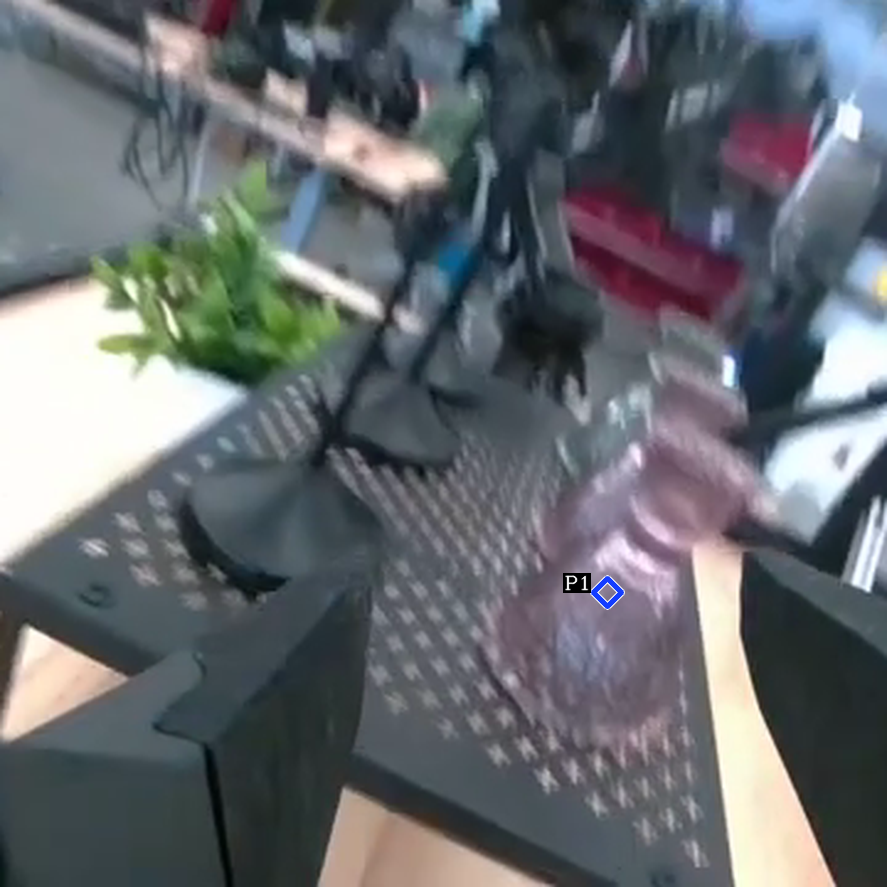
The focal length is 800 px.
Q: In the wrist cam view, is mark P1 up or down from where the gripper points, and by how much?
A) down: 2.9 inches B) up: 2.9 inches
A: A)
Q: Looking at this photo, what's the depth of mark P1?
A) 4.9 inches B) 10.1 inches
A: B)
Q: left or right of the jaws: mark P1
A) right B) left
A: A)
